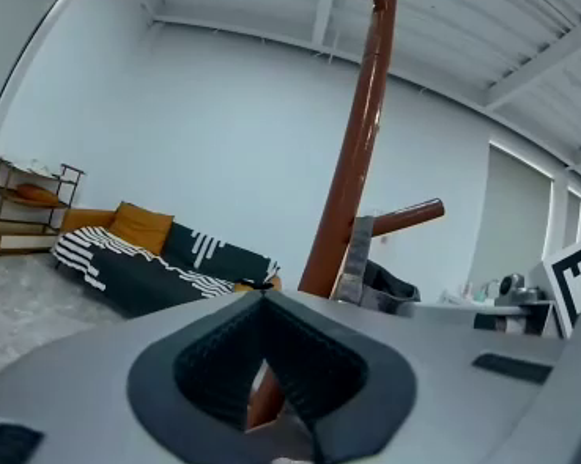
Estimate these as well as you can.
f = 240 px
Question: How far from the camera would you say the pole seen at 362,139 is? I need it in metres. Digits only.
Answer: 0.229

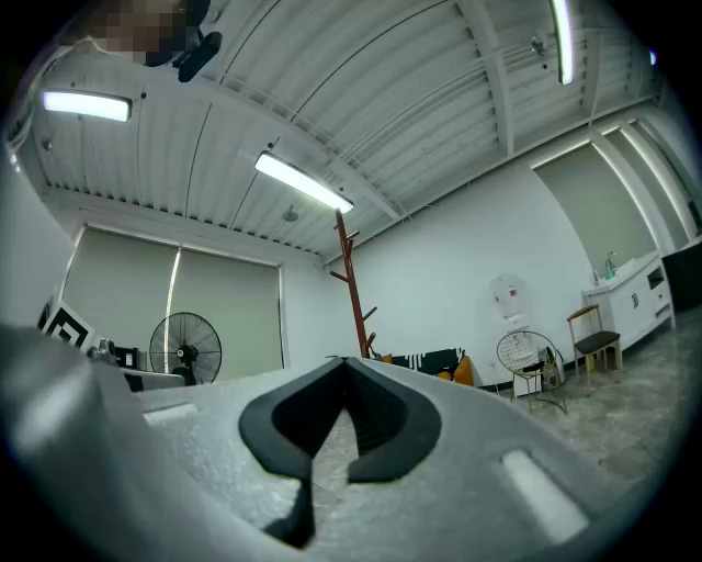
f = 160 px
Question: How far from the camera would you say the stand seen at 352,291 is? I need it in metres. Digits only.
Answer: 0.681

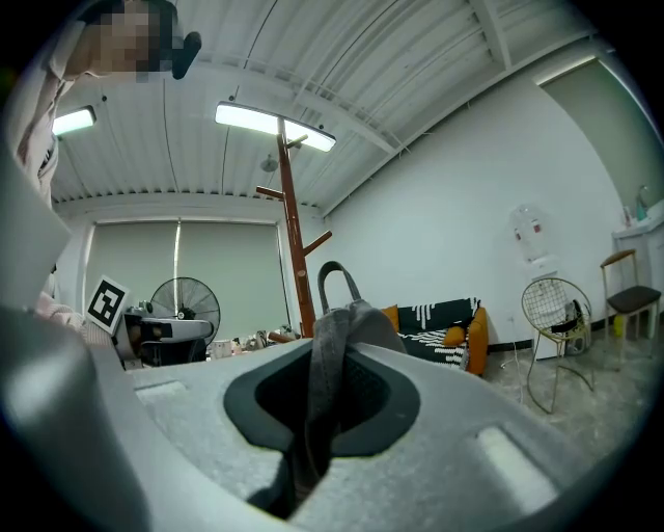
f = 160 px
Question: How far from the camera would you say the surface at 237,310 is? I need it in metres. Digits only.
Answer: 2.152

